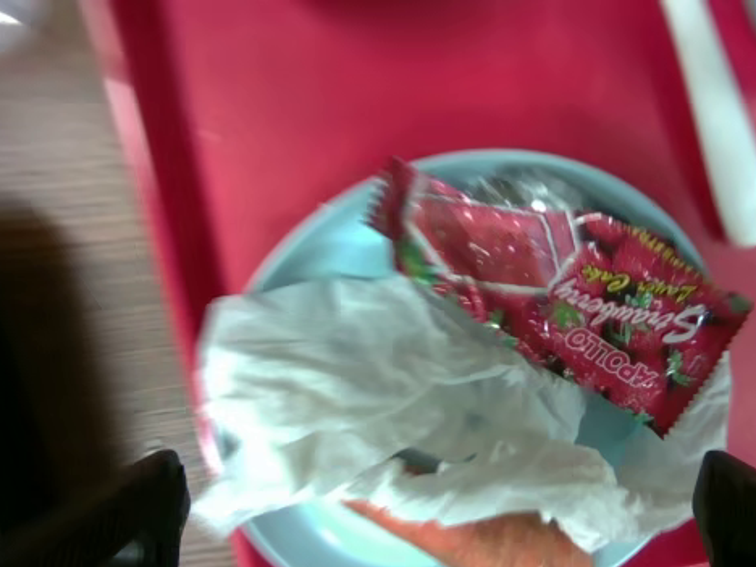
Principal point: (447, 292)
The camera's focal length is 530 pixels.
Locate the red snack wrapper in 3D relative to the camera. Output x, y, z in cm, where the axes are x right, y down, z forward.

(5.1, 0.2, 18.0)

